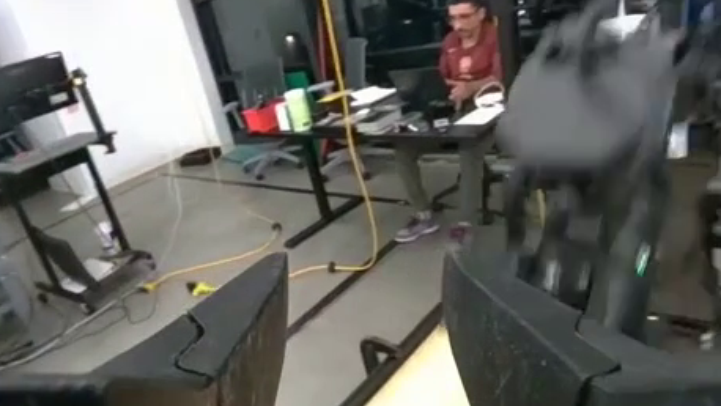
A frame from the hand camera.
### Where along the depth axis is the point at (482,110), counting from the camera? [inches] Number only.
99.8

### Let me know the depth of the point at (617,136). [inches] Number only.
9.6

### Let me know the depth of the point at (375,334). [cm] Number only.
248.6

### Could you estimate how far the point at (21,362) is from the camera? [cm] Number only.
277.8

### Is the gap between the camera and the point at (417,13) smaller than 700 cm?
yes

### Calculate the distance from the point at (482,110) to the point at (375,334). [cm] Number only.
120.7

